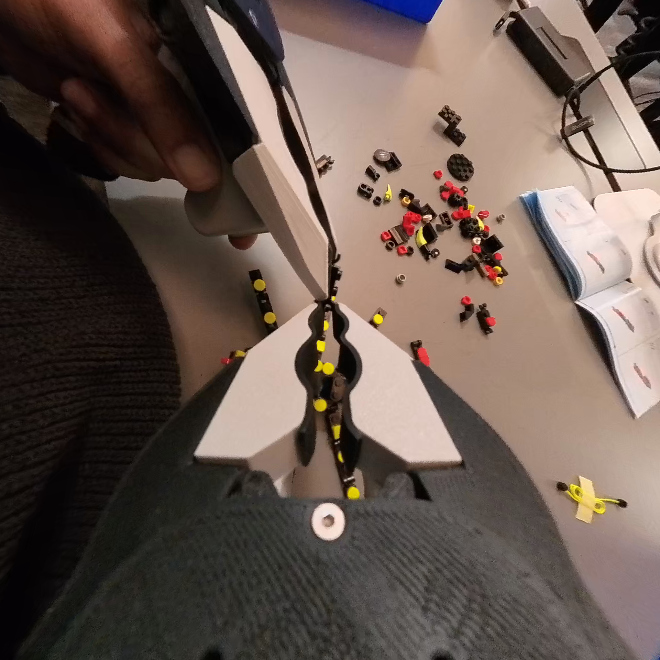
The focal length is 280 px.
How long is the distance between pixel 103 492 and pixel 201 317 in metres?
0.105

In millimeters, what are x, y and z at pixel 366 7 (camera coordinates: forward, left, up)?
(322, -43, 376)

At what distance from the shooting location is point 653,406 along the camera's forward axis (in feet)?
0.972

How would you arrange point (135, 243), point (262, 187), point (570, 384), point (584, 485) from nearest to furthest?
1. point (262, 187)
2. point (135, 243)
3. point (584, 485)
4. point (570, 384)

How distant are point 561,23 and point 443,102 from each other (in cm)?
37.7

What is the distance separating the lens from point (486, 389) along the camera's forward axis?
0.241m

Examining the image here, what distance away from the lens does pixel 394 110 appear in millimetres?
294

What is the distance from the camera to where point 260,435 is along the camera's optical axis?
6.9cm

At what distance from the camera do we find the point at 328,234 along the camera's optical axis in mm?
139

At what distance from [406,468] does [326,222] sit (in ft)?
0.379

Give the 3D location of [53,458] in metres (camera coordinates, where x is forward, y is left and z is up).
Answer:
(0.108, 0.108, -0.050)

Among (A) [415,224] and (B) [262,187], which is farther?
(A) [415,224]

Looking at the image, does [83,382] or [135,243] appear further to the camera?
[135,243]

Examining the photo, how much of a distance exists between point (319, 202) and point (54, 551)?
0.622 ft

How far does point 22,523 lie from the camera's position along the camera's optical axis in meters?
0.097

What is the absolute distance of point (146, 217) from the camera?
19.4 cm

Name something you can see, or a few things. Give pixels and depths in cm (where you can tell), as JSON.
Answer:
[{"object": "taped yellow string", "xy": [585, 499]}, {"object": "open instruction booklet", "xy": [589, 271], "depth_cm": 29.7}]

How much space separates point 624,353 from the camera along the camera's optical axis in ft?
0.956
